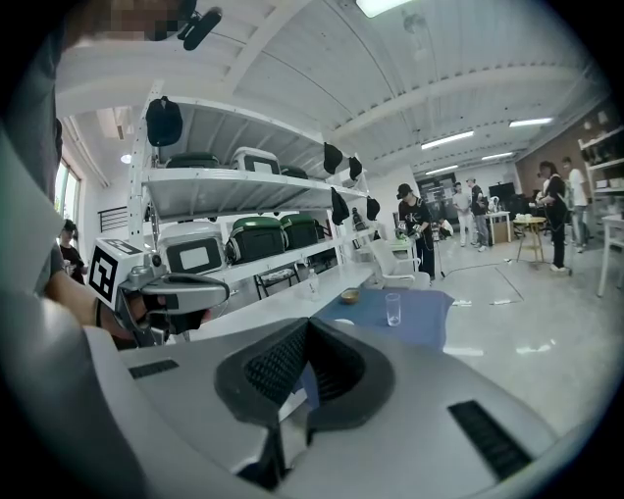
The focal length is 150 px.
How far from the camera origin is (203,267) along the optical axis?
59.2 cm

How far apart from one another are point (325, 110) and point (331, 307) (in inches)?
102.81

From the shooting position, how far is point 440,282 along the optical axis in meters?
1.778

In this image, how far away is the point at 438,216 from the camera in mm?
4081

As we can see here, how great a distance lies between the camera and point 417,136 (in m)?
2.408

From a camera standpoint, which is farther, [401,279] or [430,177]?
[430,177]

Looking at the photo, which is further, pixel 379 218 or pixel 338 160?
pixel 379 218

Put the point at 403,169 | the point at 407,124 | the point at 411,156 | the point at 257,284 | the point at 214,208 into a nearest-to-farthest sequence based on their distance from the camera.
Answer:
1. the point at 214,208
2. the point at 257,284
3. the point at 407,124
4. the point at 411,156
5. the point at 403,169

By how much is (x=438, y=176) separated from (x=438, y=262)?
138.86 inches

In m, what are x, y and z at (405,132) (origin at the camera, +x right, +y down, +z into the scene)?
(1.998, -2.494, 2.318)

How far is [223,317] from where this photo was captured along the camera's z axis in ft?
3.161

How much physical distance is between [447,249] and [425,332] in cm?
398.0

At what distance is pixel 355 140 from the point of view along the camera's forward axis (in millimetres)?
2613

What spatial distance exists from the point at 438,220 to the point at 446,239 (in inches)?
29.43

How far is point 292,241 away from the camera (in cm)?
97.9

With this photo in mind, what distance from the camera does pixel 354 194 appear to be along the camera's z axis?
4.613ft

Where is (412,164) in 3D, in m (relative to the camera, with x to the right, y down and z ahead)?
(3.287, -2.789, 3.850)

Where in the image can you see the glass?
[391, 309]
